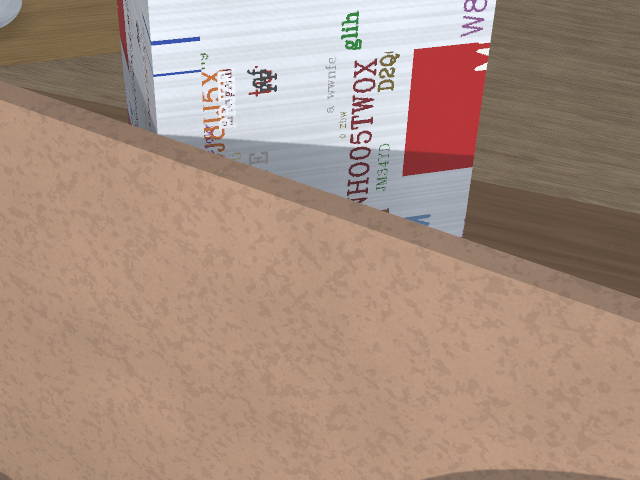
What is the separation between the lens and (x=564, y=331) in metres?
0.197

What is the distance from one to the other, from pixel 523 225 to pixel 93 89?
1.590 metres

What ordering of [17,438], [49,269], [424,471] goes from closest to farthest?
[424,471] < [49,269] < [17,438]

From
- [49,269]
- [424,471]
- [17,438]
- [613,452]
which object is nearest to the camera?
[613,452]

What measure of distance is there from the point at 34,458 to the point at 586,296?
0.185 meters

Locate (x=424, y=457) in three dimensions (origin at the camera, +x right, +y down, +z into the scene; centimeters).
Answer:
(2.2, 4.6, 23.4)

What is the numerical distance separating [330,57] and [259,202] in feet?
0.114

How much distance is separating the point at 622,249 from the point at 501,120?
4.884 feet

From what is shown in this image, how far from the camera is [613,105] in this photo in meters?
1.984

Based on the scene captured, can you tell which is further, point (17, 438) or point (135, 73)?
point (17, 438)

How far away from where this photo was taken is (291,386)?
0.795ft

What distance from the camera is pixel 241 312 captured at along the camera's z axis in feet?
0.776

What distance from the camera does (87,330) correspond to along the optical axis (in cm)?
26.8

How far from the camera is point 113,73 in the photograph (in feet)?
6.621

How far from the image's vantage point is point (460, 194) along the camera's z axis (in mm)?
259

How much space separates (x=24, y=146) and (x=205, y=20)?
0.177ft

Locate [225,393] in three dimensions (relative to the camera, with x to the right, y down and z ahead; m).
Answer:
(-0.022, 0.035, 0.255)

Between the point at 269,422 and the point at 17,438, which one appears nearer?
the point at 269,422

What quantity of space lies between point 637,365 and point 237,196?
81 millimetres

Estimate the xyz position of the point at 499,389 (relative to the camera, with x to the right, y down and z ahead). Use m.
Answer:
(0.034, 0.028, 0.212)

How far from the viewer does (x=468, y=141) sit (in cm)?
25.0

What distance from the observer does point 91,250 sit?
250 millimetres

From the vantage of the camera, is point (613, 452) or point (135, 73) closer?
point (613, 452)
